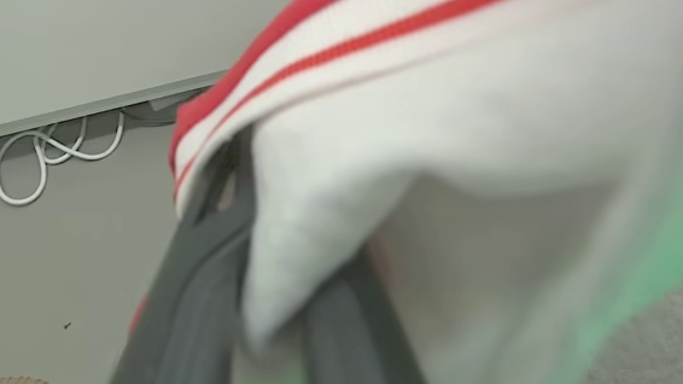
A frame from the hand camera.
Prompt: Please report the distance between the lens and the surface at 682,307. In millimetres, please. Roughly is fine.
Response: 229

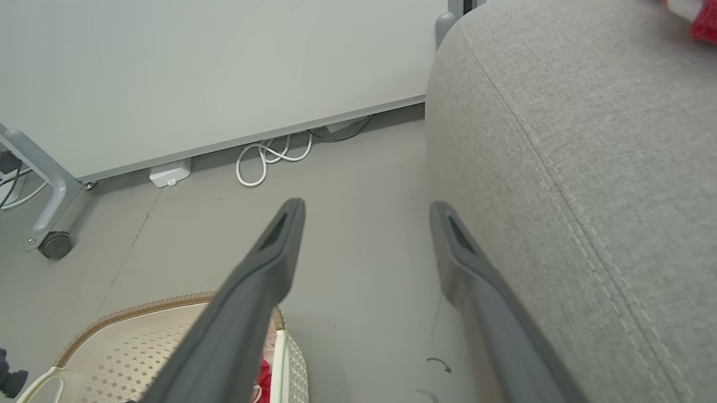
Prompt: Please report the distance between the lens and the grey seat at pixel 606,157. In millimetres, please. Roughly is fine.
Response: 155

